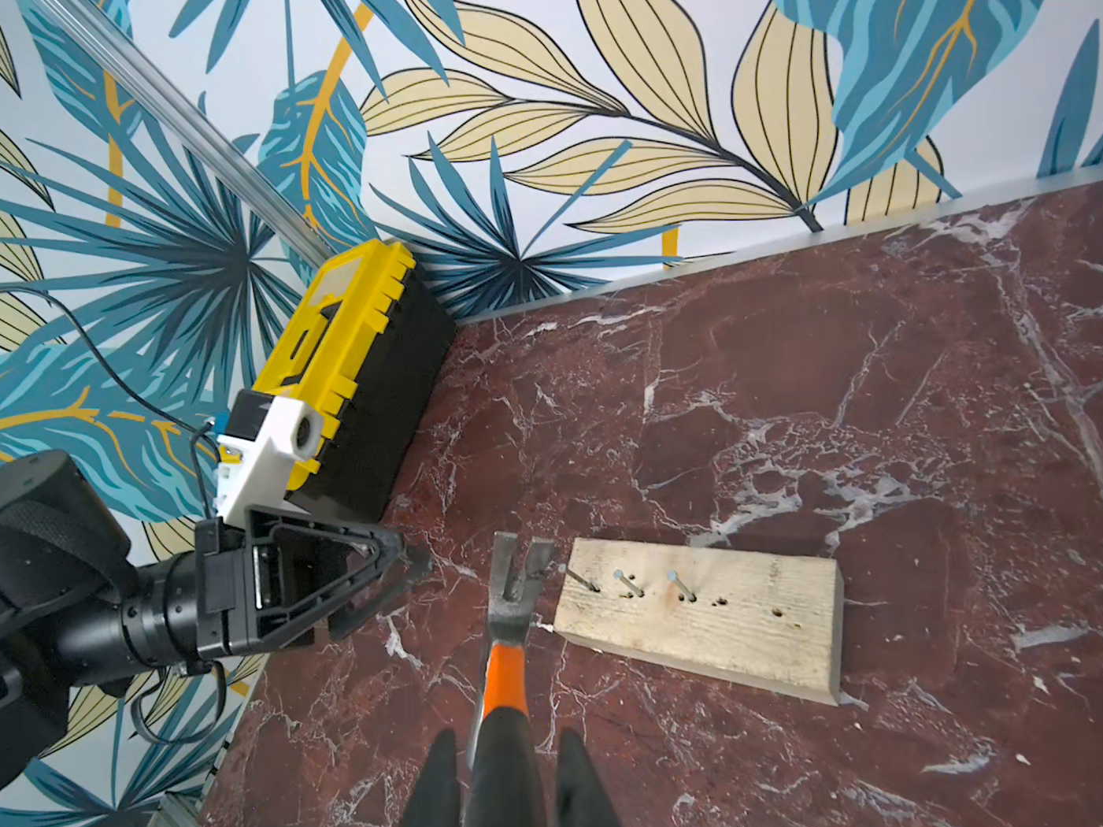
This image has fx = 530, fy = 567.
What's your best estimate of how long the wooden block located at (765, 639) is (meters)? Format: JSON
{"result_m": 0.194}
Let me know the depth of the wooden block located at (765, 639). In meters, please. Format: JSON
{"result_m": 0.353}
